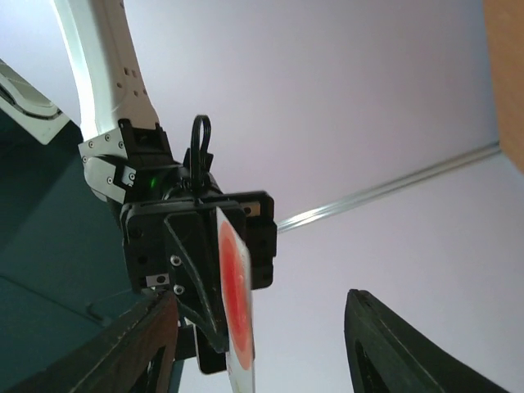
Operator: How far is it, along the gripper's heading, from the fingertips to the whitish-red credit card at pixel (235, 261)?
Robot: approximately 1.8 cm
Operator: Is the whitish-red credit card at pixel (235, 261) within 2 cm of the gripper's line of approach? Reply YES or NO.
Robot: YES
